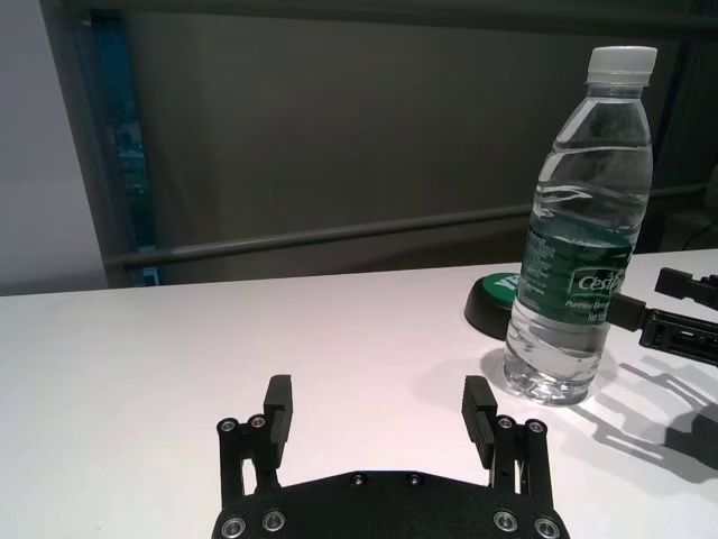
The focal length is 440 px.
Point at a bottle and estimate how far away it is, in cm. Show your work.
Location: (578, 236)
Opposite edges: (539, 403), (629, 46)
Size in the image = sqrt((629 - 539)^2 + (403 - 46)^2) = 368 px
Real size ≈ 23.4 cm
Distance from the camera = focal length * real size / size in the image = 440 * 23.4 / 368 = 28.0 cm
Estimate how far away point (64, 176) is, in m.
0.444
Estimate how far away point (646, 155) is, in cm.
25.5
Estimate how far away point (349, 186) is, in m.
0.935
